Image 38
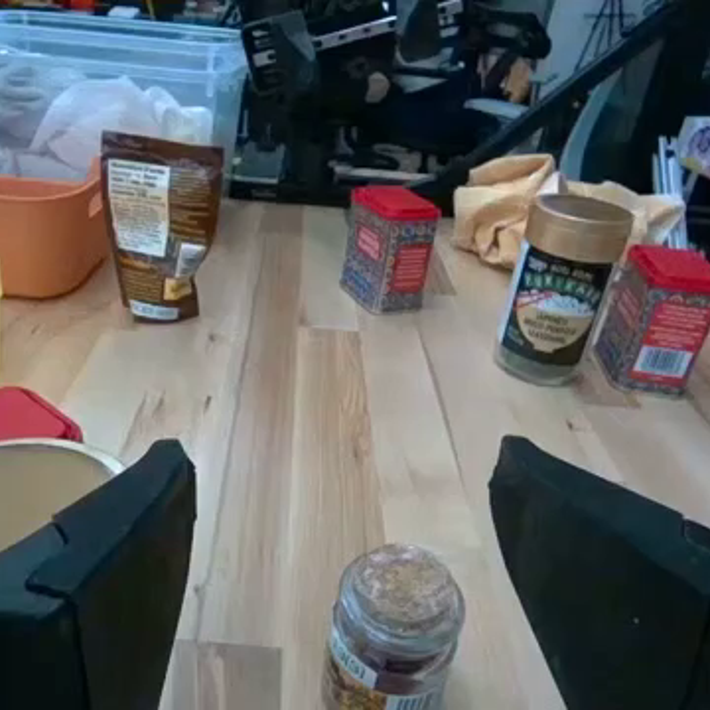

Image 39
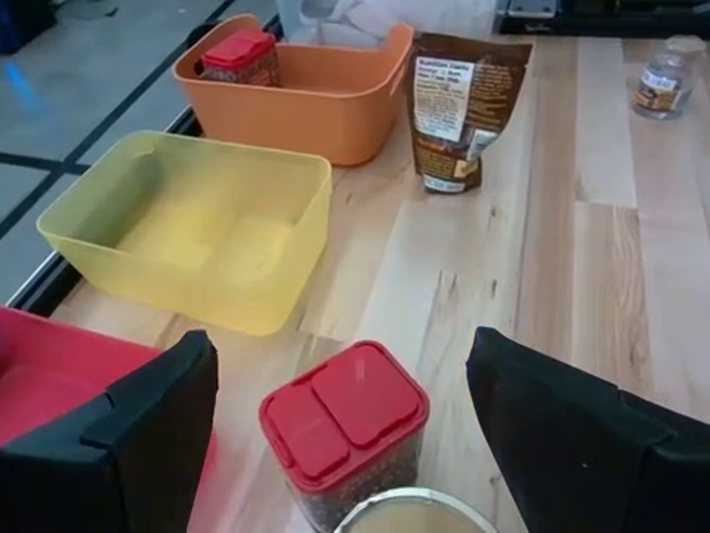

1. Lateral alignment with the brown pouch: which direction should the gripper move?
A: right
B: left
A
